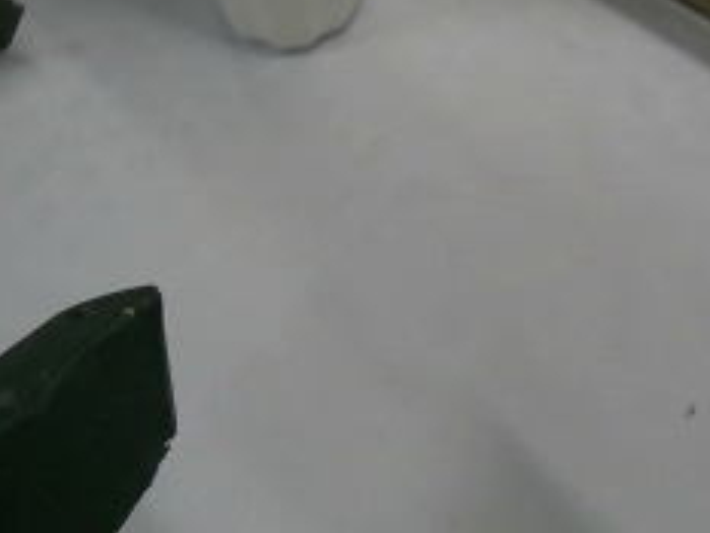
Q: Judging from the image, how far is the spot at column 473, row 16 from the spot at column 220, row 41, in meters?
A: 0.094 m
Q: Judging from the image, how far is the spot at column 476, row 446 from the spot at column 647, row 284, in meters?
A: 0.065 m
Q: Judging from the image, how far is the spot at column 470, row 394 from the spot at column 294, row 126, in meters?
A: 0.109 m
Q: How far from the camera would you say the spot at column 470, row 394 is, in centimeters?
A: 16.0 cm
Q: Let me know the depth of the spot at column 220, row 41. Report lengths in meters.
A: 0.250 m
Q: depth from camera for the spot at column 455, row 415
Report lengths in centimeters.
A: 15.7 cm
